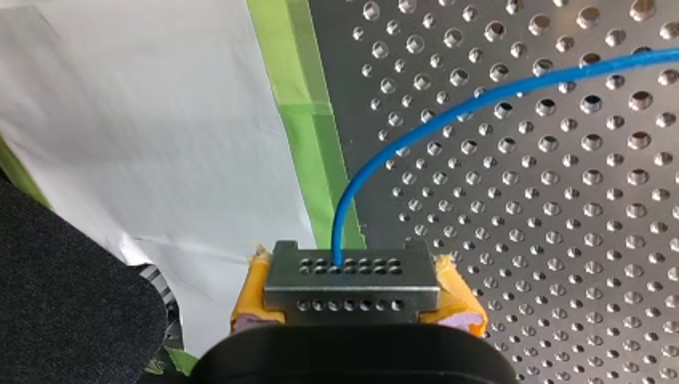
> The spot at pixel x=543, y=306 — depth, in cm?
30.9 centimetres
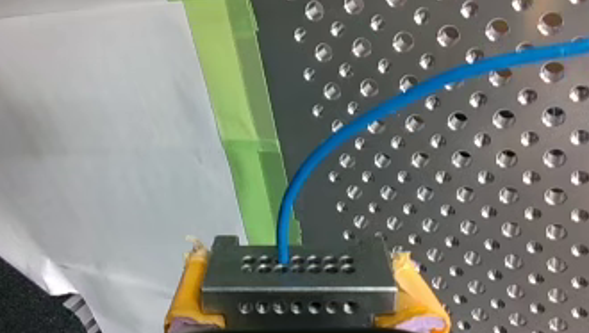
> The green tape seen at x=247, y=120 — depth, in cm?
30.8 centimetres
